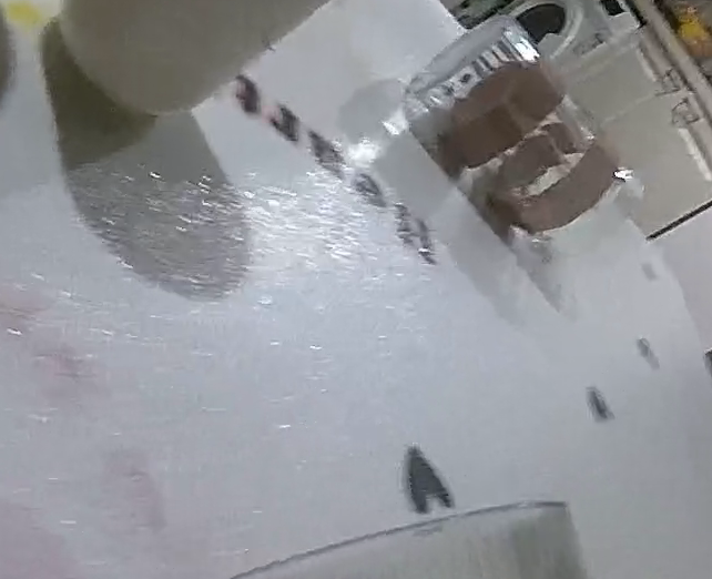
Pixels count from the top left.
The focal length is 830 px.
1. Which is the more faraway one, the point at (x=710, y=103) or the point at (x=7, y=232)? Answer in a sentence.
The point at (x=710, y=103) sits farther back.
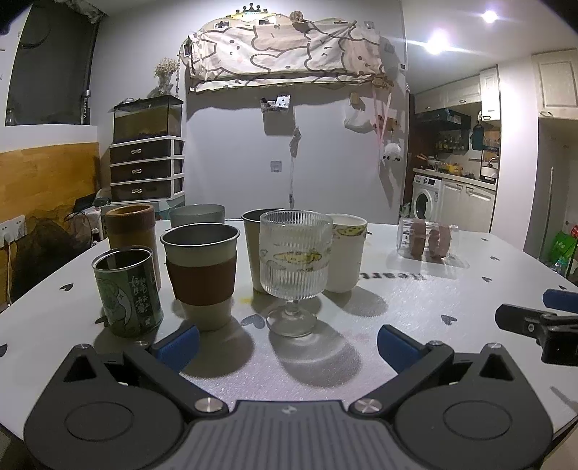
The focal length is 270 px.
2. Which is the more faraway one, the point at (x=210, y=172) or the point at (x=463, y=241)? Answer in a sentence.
The point at (x=210, y=172) sits farther back.
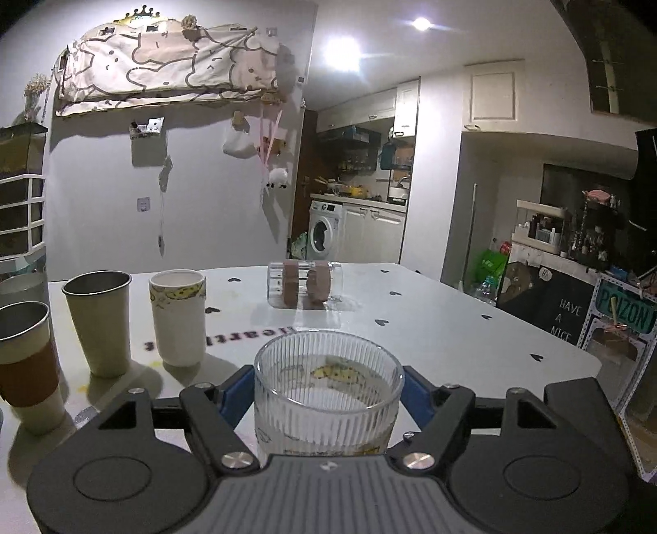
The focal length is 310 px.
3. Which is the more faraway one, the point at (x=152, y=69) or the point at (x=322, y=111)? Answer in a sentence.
The point at (x=322, y=111) sits farther back.
